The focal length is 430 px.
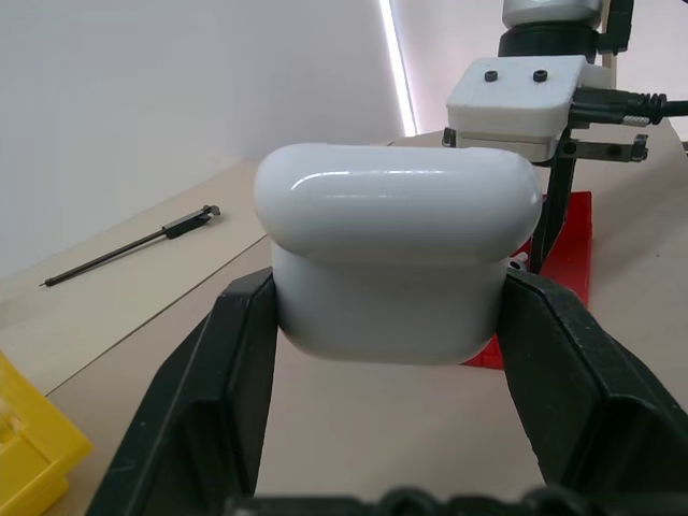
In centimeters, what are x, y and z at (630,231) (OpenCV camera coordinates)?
(19.0, -2.2, 27.7)

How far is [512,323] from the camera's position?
0.287 feet

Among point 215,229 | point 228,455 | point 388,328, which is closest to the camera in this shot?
point 228,455

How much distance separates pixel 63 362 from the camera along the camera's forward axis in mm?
304

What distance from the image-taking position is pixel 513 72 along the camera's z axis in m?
0.17

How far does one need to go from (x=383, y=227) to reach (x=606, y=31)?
216mm

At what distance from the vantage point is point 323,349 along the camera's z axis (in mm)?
94

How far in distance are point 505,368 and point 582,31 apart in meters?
0.20

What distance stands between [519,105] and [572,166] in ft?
0.22

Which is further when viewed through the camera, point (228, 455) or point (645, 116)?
point (645, 116)

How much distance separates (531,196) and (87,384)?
0.30m

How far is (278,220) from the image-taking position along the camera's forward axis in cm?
7.4

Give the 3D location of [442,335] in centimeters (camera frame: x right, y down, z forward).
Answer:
(2.1, 1.5, 8.9)

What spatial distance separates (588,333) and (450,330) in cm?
2.7

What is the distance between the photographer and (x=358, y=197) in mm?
72

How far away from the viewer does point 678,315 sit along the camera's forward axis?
0.20 meters

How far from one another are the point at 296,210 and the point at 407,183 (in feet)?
0.06

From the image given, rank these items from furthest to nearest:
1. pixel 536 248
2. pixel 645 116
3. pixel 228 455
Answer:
pixel 536 248 → pixel 645 116 → pixel 228 455

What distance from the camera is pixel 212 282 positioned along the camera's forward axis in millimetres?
372

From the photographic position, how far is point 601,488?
0.214 ft

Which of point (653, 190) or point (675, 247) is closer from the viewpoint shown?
point (675, 247)

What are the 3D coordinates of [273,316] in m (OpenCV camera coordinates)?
(-0.015, 0.012, 0.093)
